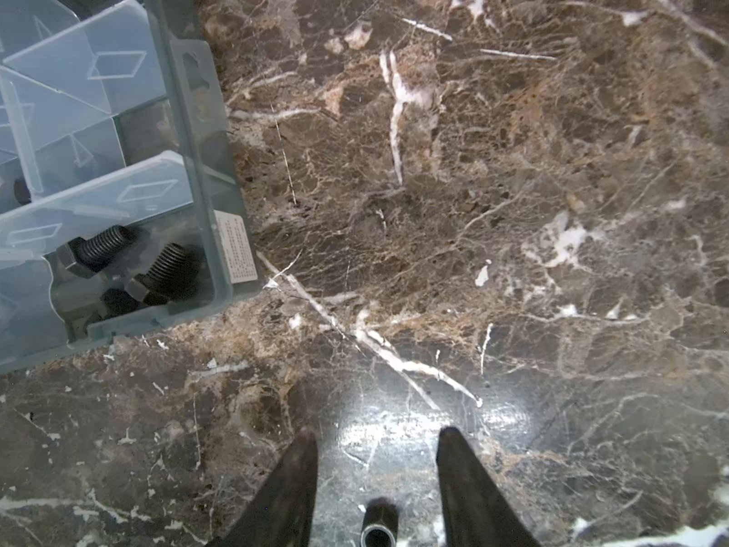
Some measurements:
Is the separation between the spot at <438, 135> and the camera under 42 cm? Yes.
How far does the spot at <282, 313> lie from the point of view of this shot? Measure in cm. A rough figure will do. About 19 cm.
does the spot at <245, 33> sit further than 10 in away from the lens No.
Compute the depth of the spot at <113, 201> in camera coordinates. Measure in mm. About 163 mm.
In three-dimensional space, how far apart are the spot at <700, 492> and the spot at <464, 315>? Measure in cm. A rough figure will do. About 15 cm.
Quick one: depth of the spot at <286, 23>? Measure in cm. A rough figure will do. About 18 cm.
